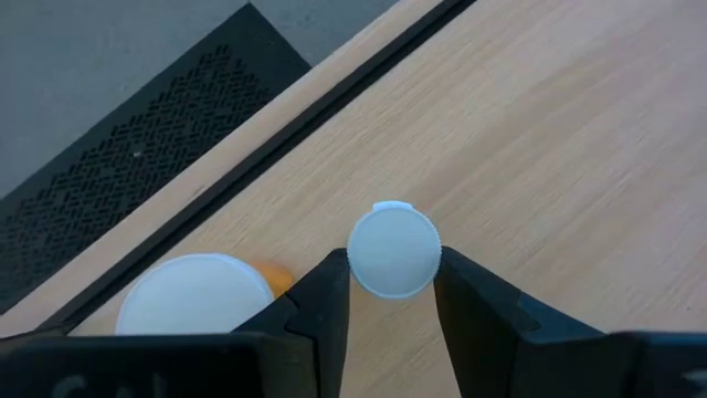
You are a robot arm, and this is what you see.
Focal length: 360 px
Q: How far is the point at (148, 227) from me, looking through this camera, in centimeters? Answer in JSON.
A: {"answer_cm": 20.3}
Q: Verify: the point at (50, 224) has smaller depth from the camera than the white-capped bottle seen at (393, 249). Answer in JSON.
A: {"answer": false}
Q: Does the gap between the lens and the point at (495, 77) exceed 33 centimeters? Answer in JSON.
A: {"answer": false}
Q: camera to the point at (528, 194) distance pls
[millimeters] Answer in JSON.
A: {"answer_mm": 170}
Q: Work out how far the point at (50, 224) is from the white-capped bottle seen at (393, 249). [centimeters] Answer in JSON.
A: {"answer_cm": 58.8}
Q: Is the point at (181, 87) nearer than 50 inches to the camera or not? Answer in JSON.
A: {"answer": true}
